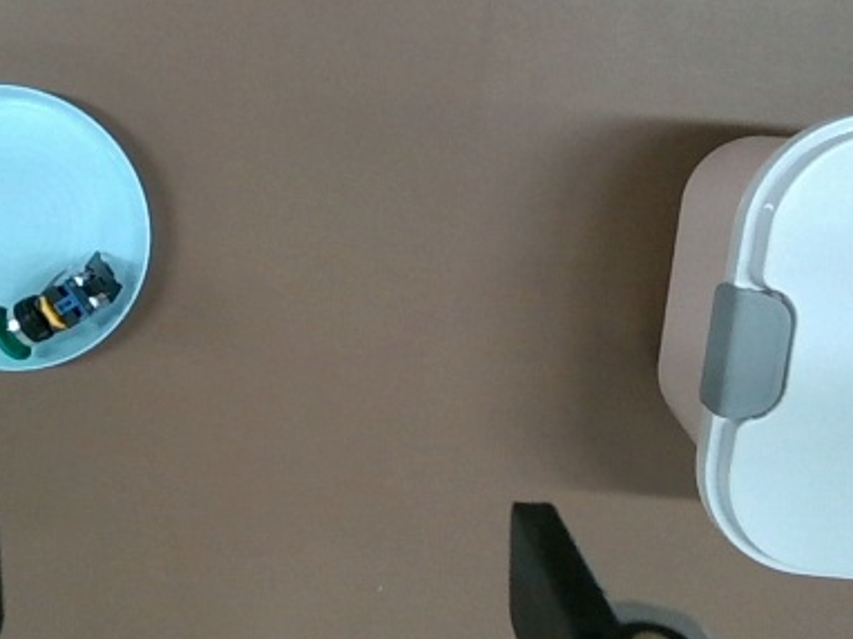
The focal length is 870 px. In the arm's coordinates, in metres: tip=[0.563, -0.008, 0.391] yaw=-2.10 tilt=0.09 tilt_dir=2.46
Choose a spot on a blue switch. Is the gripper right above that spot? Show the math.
Blue switch: pixel (63, 300)
Going straight down, the gripper lands at: (307, 184)
Offset right in the picture ≈ -0.151 m
Offset up in the picture ≈ -0.063 m
Picture right, in the arm's axes = (cos(yaw), sin(yaw)) = (cos(-2.10), sin(-2.10)) = (-0.505, -0.863)
Picture up, in the arm's axes = (-sin(yaw), cos(yaw)) = (0.863, -0.505)
Move = offset right * picture right + offset up * picture up = -0.151 * (-0.505, -0.863) + (-0.063) * (0.863, -0.505) = (0.022, 0.162) m
New position = tip + move = (0.563, -0.008) + (0.022, 0.162) = (0.585, 0.154) m
Length of the move = sqrt(0.022^2 + 0.162^2) = 0.163 m
Lined up (within 0.02 m)? 0.163 >= 0.02, so no
